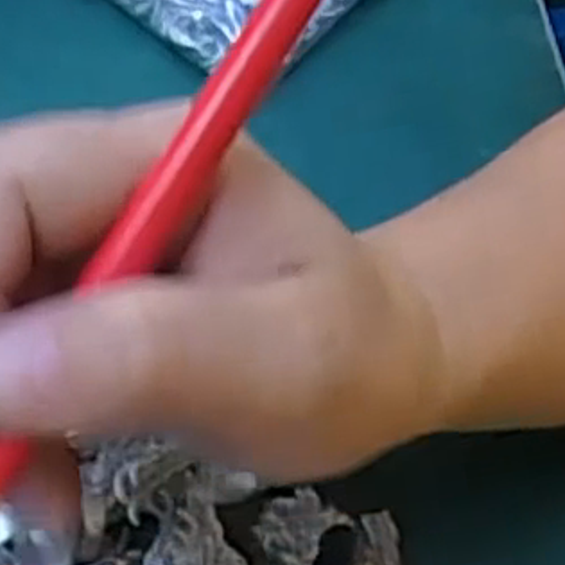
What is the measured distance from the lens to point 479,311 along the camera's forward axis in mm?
246

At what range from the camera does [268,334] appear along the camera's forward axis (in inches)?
7.02

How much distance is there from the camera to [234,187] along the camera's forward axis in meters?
0.190

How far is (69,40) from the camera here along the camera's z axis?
415 millimetres

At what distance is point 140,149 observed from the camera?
0.181 m

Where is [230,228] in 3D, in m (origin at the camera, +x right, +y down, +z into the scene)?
(-0.009, -0.009, 0.188)

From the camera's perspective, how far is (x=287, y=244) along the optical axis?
0.193 metres

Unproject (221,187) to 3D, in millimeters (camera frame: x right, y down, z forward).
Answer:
(-10, -16, 187)

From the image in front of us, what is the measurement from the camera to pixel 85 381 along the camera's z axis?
167mm

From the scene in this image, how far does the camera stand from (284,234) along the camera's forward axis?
7.60 inches

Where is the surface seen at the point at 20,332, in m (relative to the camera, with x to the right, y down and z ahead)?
(-0.040, 0.008, 0.169)

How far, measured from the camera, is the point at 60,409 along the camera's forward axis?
0.168 meters
